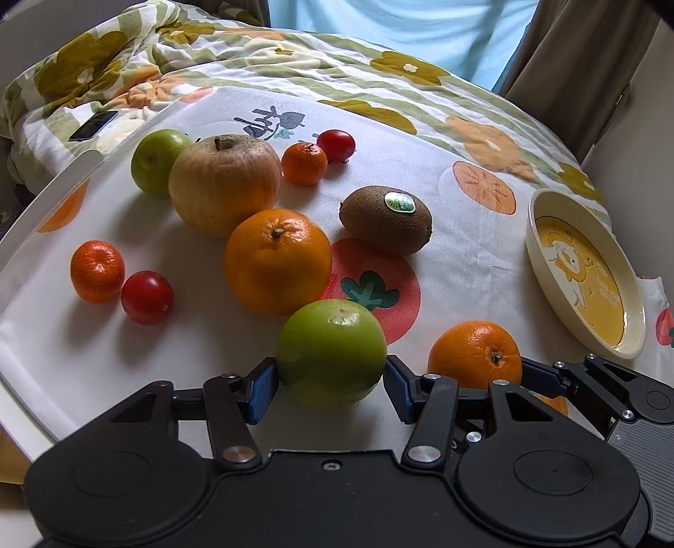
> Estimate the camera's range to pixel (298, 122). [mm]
Around 289 millimetres.
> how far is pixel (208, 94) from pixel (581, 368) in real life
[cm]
Best guess: 44.0 centimetres.
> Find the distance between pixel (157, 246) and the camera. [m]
Roughly 0.192 metres.
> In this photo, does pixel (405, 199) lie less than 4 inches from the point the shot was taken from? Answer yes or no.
No
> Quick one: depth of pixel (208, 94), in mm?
It's about 300 millimetres away.
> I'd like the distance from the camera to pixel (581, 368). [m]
Maybe 0.140 metres.
